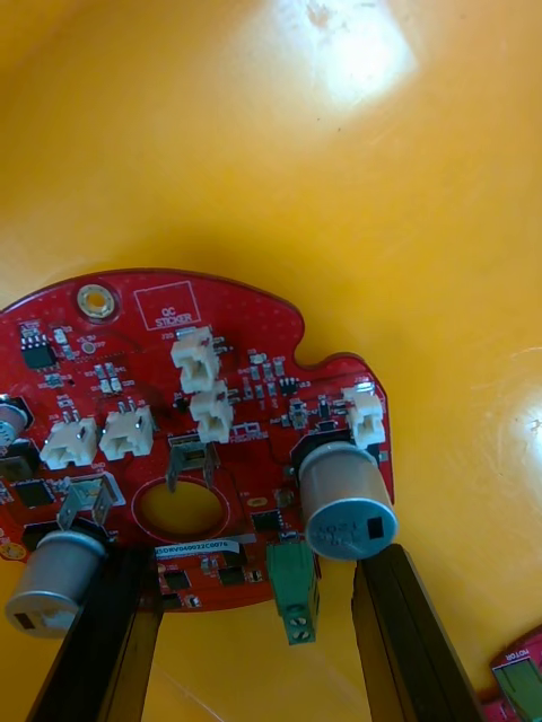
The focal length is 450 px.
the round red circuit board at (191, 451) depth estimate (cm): 8.7
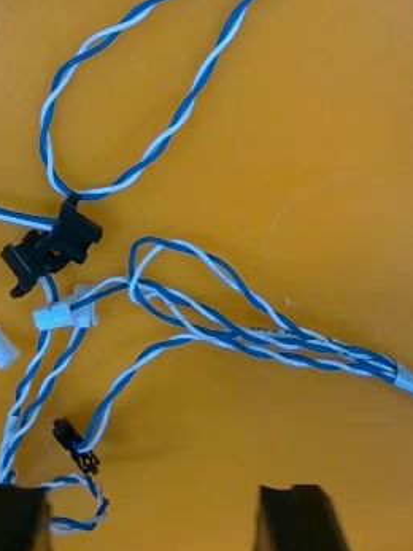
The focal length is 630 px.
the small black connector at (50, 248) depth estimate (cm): 12.6
